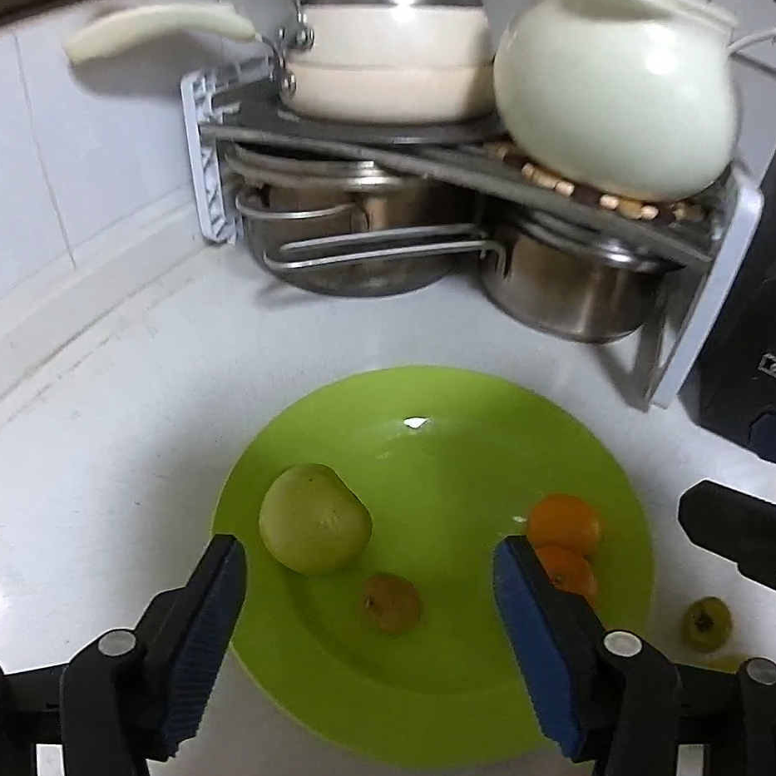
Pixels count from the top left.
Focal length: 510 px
(1) A crop window starts centred on the image; to move it farther from the pot rack at (x=709, y=249), should it slide left or right?
Solution: Left
(2) Assuming grippers parked at each side edge of the image and the closer one picks things up, will the right gripper pick up the pot rack at (x=709, y=249)?
Solution: Yes
